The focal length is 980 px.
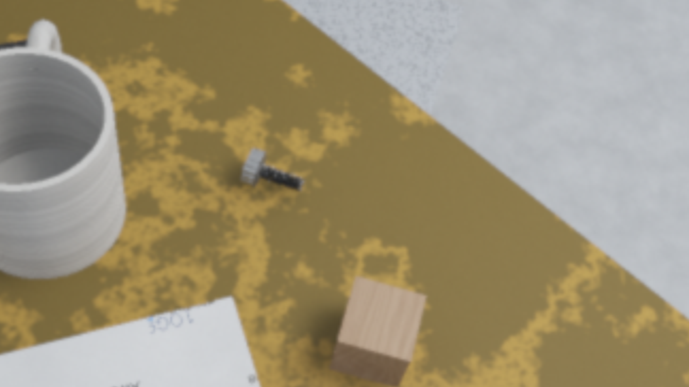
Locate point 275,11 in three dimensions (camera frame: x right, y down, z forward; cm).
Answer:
(-3.9, -10.4, 56.6)

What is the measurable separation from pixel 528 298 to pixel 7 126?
26.6cm

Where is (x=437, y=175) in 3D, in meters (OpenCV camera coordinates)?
(0.050, -0.010, 0.521)

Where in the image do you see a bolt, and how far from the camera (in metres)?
[266, 173], 0.494 metres

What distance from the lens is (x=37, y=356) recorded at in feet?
1.452

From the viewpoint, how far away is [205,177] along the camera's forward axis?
50.2 cm

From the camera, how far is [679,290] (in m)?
1.325

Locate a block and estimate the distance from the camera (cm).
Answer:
[377,332], 43.2 cm

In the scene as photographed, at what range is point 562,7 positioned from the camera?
1.579 metres

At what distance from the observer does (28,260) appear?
447 mm

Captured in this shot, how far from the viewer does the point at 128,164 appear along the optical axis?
1.642 feet

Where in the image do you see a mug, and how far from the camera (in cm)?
(24, 143), 48.6 cm

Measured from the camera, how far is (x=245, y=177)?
490mm

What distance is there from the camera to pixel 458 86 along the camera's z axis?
1.465 m
